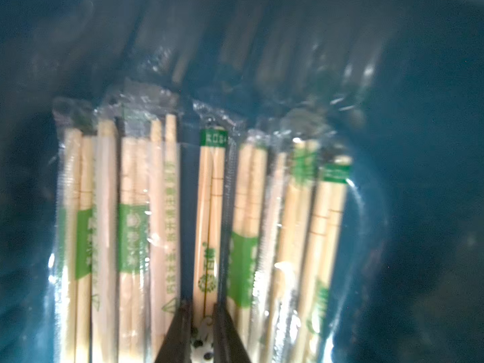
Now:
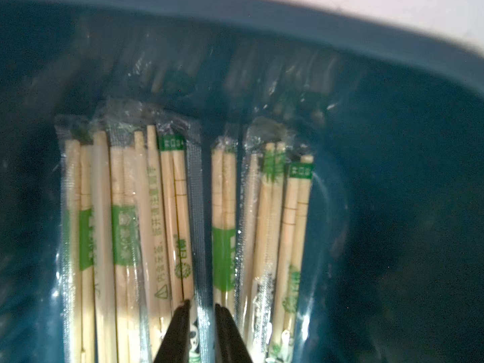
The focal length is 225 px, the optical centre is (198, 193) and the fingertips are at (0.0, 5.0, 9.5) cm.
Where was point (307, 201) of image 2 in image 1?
[340, 208]
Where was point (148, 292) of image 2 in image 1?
[154, 305]
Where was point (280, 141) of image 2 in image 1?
[313, 139]
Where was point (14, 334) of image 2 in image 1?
out of view
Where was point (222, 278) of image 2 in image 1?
[238, 292]
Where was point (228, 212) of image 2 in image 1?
[252, 217]
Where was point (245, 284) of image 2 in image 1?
[264, 302]
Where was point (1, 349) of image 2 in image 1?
out of view
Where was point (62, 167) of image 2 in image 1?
[60, 159]
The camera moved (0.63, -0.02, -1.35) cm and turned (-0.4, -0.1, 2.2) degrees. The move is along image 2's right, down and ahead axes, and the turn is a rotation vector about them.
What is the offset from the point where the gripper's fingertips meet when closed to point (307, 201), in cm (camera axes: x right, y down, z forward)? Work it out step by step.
Match in image 1: (340, 208)
Lens distortion: small
With the camera's turn undone = (340, 208) rotated by (0.4, 0.1, -2.2) degrees = (341, 201)
Disparity in x = 341 − 307 = 34 px
Pixels from centre = 341 − 198 = 143 px
Depth = (focal length × move right − pixels from centre × move ahead) ÷ disparity = (225 × 0.63 − 143 × (-1.35)) ÷ 34 = (141.75 − (-193.05)) ÷ 34 = 334.8 ÷ 34 = 9.8 cm
Right of the camera = (x − centre x) × depth ÷ focal length = (307 − 198) × 9.8 ÷ 225 = 4.7 cm
Down from the camera = (y − centre y) × depth ÷ focal length = (201 − 193) × 9.8 ÷ 225 = 0.3 cm
From the fingertips = (right, down, depth) − fingertips = (4.7, 0.3, 9.8) − (0.0, 5.0, 9.5) = (4.7, -4.7, 0.3) cm
Between the fingers? no
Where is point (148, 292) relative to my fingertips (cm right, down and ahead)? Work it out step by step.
Match in image 1: (154, 305)
Lens distortion: small
With the camera's turn undone = (154, 305) rotated by (0.4, 0.1, -2.2) degrees = (159, 305)
Disparity in y = 305 − 292 = 13 px
Pixels from centre = 305 − 193 = 112 px
Depth = (focal length × move down − pixels from centre × move ahead) ÷ disparity = (225 × (-0.02) − 112 × (-1.35)) ÷ 13 = (-4.5 − (-151.2)) ÷ 13 = 146.7 ÷ 13 = 11.3 cm
Right of the camera ≈ -2.5 cm
Down from the camera ≈ 4.6 cm
From the fingertips = (right, down, depth) − fingertips = (-2.5, 4.6, 11.3) − (0.0, 5.0, 9.5) = (-2.5, -0.4, 1.8) cm
Between the fingers? no
